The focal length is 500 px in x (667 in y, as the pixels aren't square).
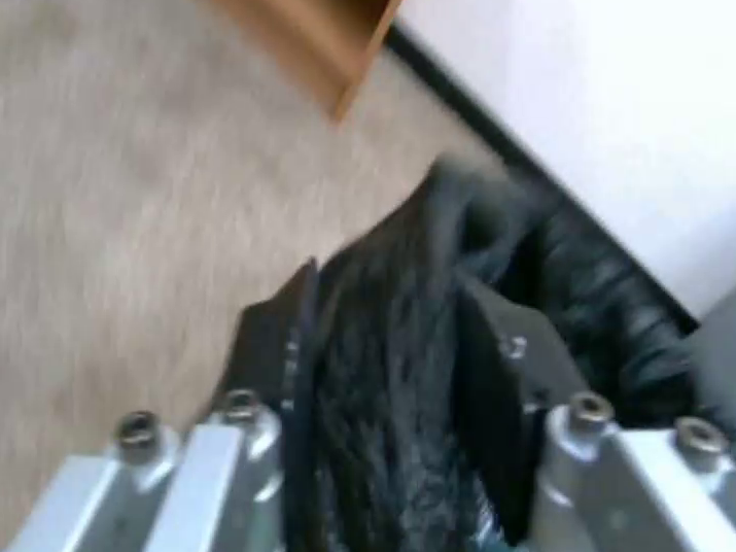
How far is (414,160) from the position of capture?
820mm

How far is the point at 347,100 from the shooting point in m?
0.719

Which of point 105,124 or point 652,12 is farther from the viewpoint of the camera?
point 652,12

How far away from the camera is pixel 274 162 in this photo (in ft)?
1.999

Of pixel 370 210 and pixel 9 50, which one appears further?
pixel 370 210

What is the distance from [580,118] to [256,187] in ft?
2.223

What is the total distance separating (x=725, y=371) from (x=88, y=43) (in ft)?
3.639

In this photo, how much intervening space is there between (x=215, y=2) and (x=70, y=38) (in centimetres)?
22.6

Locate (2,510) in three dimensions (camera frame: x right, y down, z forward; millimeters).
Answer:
(-220, 106, 284)

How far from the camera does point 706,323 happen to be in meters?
1.075

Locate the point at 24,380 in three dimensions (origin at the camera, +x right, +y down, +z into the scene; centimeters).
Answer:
(-23.5, 5.3, 32.7)

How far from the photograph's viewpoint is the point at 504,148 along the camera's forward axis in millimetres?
1016

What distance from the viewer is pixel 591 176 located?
3.315 feet

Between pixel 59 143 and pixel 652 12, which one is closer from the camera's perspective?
pixel 59 143

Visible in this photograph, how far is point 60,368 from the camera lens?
34.5 centimetres

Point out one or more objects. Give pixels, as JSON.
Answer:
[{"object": "bin", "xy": [405, 400]}]

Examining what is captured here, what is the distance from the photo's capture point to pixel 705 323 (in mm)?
1075

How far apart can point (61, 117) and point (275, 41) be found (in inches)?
12.48
